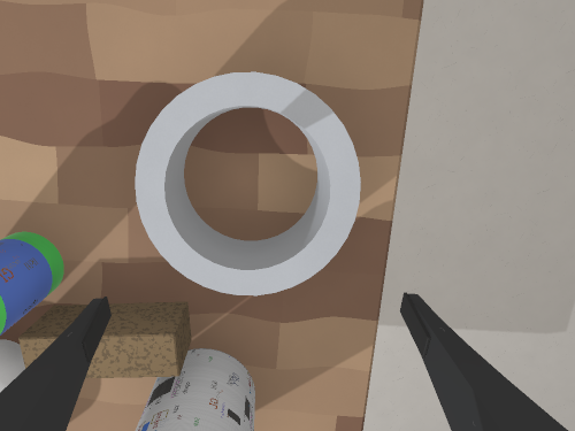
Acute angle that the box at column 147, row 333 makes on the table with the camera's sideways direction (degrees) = 1°
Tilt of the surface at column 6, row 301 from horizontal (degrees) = 90°
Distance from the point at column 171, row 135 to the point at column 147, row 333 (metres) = 0.106 m
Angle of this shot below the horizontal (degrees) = 76°
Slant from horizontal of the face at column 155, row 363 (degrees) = 0°
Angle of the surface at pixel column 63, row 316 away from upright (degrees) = 0°
